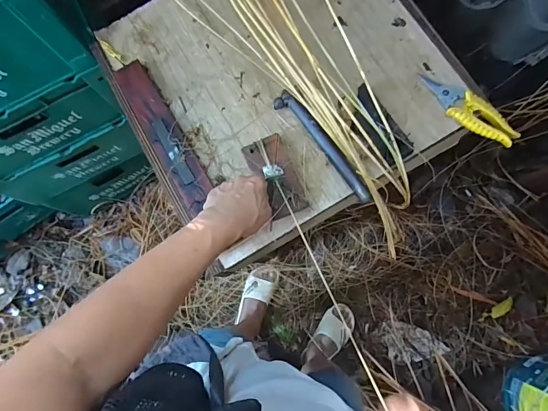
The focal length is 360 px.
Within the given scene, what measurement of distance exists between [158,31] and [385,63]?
0.391 meters

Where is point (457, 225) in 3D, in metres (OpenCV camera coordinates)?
(0.629, 0.069, 1.244)

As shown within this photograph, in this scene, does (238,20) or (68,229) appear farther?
(68,229)

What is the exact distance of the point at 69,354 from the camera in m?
0.248

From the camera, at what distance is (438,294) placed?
3.940 feet

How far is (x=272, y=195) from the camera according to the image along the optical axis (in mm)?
545

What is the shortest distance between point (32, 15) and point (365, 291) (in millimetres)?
1132

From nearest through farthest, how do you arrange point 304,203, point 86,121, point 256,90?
point 304,203 → point 256,90 → point 86,121

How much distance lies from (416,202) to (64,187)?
115.2 centimetres

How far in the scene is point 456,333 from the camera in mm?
1197

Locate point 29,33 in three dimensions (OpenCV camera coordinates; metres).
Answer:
(-0.415, -0.293, 0.619)

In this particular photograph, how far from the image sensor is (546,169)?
1.153 metres

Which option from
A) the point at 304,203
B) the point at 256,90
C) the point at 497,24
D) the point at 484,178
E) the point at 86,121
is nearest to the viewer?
the point at 304,203

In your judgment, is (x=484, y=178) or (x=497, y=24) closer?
(x=497, y=24)

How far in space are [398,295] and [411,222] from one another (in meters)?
0.248

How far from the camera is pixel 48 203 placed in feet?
3.689

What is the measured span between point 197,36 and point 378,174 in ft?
1.264

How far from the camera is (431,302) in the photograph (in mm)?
1209

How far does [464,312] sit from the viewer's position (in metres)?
1.202

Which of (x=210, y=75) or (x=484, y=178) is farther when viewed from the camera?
(x=484, y=178)

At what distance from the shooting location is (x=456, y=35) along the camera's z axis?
1.189 meters

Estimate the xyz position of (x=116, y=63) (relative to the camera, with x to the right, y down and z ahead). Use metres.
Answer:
(-0.265, -0.240, 0.614)

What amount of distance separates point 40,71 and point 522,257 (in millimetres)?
1436
